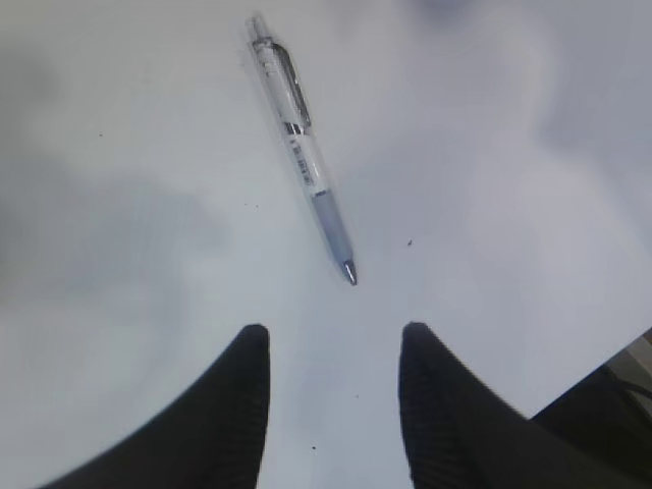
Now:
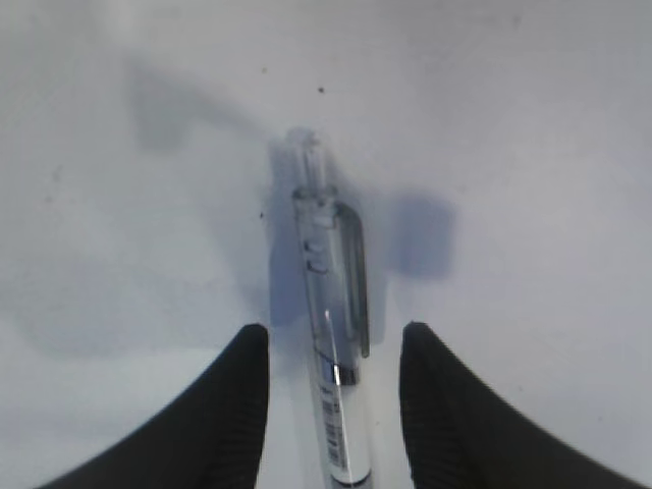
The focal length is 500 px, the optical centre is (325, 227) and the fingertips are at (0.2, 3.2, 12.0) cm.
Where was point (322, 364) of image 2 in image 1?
[287, 128]
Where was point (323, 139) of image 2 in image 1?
[260, 17]
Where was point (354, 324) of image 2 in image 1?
[298, 106]
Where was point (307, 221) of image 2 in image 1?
[261, 53]
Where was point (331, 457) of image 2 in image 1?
[306, 181]
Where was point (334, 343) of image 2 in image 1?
[287, 112]
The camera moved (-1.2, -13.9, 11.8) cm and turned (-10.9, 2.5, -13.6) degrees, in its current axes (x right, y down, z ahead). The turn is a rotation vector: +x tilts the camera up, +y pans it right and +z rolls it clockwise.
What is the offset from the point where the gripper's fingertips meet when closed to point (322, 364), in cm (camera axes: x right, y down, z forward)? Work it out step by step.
Same point in image 1: (287, 128)
Lens distortion: small
With the camera's turn undone = (287, 128) rotated by (10.9, -2.5, 13.6) degrees = (300, 15)
Parallax in y = 15 − 364 = -349 px
Pixels from centre = 15 − 227 = -212 px
Depth = (focal length × move down − pixels from centre × move ahead) ÷ parallax = (500 × (-13.9) − (-212) × 11.8) ÷ (-349) = (-6950 − (-2501.6)) ÷ (-349) = -4448.4 ÷ (-349) = 12.7 cm
Right of the camera = (x − centre x) × depth ÷ focal length = (322 − 325) × 12.7 ÷ 500 = -0.1 cm
Down from the camera = (y − centre y) × depth ÷ focal length = (364 − 227) × 12.7 ÷ 500 = 3.5 cm
Offset = (right, down, depth) − fingertips = (-0.1, 3.5, 12.7) − (0.2, 3.2, 12.0) = (-0.3, 0.3, 0.7) cm
Would closing now pinch that exact spot? maybe
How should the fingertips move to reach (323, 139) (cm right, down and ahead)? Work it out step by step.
Same point in image 1: (260, 17)
Lens distortion: small
With the camera's turn undone = (260, 17) rotated by (10.9, -2.5, 13.6) degrees = (299, -121)
Parallax in y = -121 − 139 = -260 px
Pixels from centre = -121 − 227 = -348 px
Depth = (focal length × move down − pixels from centre × move ahead) ÷ parallax = (500 × (-13.9) − (-348) × 11.8) ÷ (-260) = (-6950 − (-4106.4)) ÷ (-260) = -2843.6 ÷ (-260) = 10.9 cm
Right of the camera = (x − centre x) × depth ÷ focal length = (323 − 325) × 10.9 ÷ 500 = 0.0 cm
Down from the camera = (y − centre y) × depth ÷ focal length = (139 − 227) × 10.9 ÷ 500 = -1.9 cm
Offset = (right, down, depth) − fingertips = (0.0, -1.9, 10.9) − (0.2, 3.2, 12.0) = (-0.2, -5.1, -1.1) cm
Would closing now pinch that exact spot? no
